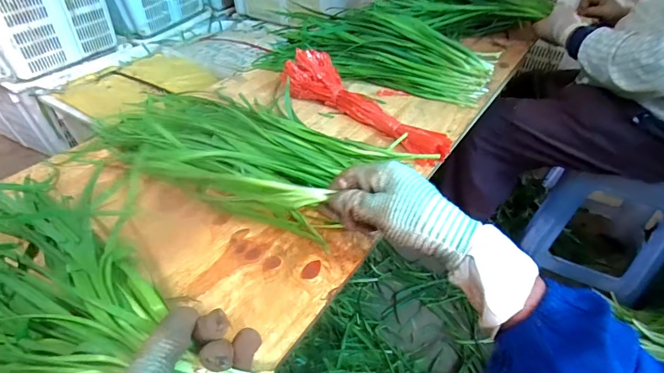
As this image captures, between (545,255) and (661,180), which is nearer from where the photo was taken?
(661,180)

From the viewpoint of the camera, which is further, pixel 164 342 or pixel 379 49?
pixel 379 49

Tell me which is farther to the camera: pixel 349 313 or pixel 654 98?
pixel 349 313

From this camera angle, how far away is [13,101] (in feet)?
4.38

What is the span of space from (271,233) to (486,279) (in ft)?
0.81

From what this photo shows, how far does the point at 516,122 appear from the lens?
2.854 feet

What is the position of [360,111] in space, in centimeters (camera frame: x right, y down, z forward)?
(4.7, -12.4, 61.1)

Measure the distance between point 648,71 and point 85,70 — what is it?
1.64m

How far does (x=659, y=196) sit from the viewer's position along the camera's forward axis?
86.9 cm

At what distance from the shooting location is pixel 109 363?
246 mm

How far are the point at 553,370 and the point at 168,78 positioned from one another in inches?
52.17

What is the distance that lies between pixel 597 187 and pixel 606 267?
1.779 feet

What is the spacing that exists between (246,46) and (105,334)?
146.5cm

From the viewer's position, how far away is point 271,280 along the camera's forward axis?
1.252ft

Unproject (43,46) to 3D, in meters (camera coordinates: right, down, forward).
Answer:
(-0.993, -0.482, 1.302)

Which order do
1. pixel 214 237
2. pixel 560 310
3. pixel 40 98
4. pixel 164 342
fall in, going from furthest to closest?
pixel 40 98
pixel 214 237
pixel 560 310
pixel 164 342

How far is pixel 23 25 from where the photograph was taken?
1.23 m

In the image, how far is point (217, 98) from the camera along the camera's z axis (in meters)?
0.67

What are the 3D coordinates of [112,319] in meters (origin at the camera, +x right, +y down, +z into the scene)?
(-0.157, 0.096, 0.262)

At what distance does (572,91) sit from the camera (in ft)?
2.66

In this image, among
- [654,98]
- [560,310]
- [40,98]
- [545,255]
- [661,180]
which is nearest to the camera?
[560,310]

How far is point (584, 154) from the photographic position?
2.773 feet

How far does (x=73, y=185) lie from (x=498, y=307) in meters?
0.52
